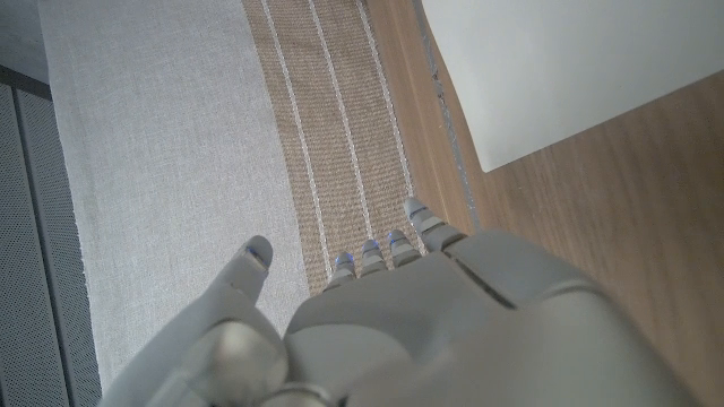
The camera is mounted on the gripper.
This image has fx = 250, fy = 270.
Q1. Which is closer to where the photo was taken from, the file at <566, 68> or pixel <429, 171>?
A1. the file at <566, 68>

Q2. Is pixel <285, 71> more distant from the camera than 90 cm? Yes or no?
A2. no

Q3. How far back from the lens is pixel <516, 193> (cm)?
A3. 20.2 cm

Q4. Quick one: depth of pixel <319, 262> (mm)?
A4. 580 mm

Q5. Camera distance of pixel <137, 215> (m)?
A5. 0.620 m

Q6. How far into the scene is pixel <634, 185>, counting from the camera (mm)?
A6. 115 mm

